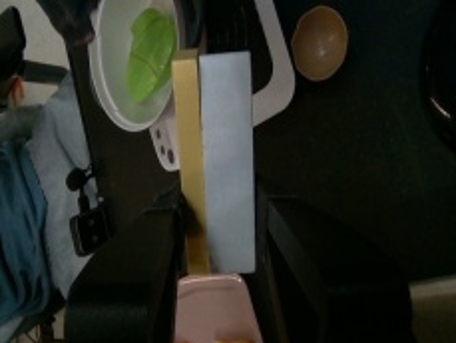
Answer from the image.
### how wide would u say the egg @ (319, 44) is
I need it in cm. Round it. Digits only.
4

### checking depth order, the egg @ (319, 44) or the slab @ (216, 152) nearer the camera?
slab

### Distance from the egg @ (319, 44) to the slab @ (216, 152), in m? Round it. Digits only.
0.18

